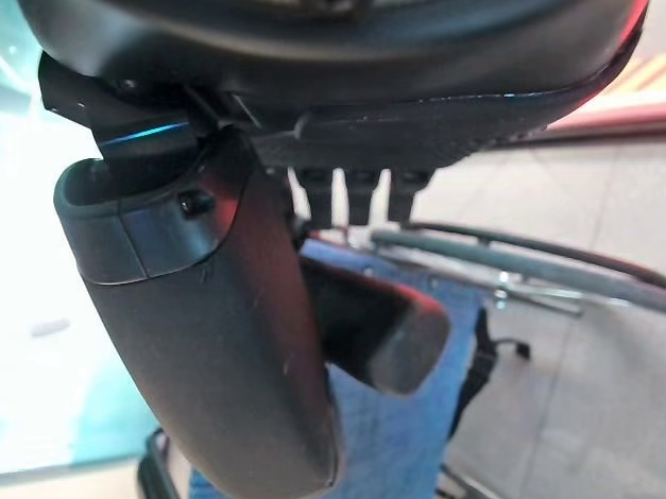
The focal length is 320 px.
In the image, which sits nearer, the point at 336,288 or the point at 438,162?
the point at 438,162

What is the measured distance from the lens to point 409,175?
0.377 feet

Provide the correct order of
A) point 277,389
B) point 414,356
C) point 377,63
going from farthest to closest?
point 414,356
point 277,389
point 377,63

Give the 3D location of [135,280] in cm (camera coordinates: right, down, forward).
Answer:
(-3.4, 0.5, 5.4)

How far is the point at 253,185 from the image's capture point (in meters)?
0.061

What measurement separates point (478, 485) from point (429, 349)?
2.754 feet

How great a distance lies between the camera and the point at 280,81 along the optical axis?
4.7 centimetres

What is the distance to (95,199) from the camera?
0.052 m

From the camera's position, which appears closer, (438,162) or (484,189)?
(438,162)

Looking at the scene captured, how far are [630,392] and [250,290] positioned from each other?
30.50 inches

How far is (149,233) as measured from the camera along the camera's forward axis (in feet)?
0.169

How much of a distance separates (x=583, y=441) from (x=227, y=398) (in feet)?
2.637

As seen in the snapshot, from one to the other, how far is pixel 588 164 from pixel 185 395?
2.708ft

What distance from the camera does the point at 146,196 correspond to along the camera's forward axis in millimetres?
51

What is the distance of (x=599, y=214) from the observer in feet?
2.060

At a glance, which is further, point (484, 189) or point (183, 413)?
point (484, 189)

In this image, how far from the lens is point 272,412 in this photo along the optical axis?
0.225 ft

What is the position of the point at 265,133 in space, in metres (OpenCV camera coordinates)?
(-0.014, -0.024, 0.068)

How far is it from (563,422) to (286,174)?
2.593ft

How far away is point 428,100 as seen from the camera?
0.172 ft

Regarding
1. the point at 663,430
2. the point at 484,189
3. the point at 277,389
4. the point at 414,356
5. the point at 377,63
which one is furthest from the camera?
the point at 484,189

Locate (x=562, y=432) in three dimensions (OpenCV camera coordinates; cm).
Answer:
(45.8, 36.7, 62.8)
